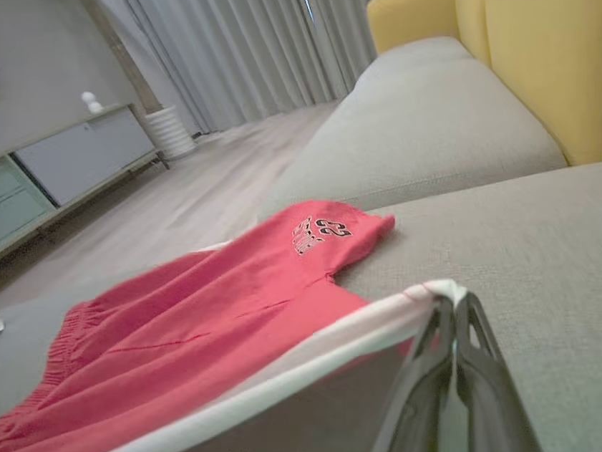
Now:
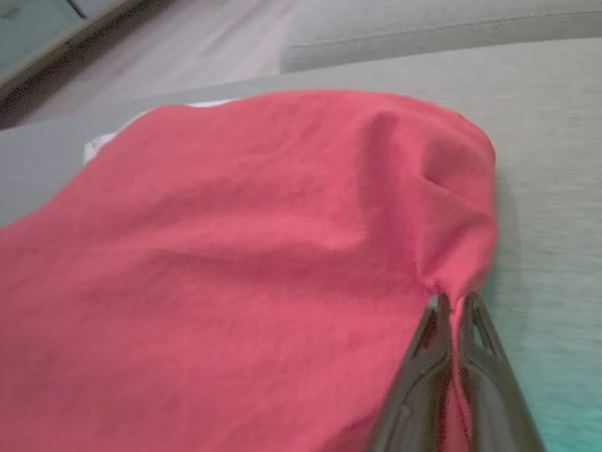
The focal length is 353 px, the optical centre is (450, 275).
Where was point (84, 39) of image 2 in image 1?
[53, 224]
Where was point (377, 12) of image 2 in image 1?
[325, 189]
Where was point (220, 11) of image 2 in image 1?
[186, 190]
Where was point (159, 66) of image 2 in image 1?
[129, 241]
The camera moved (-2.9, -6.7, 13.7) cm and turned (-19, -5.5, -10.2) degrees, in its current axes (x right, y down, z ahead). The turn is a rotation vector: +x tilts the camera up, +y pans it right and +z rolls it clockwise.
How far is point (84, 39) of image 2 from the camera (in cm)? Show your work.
Same point in image 1: (53, 224)
Lens distortion: too large to triangulate
Estimated depth ≈ 182.6 cm
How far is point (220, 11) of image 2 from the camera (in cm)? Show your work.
Same point in image 1: (186, 190)
Lens distortion: too large to triangulate
Estimated depth ≈ 175.2 cm
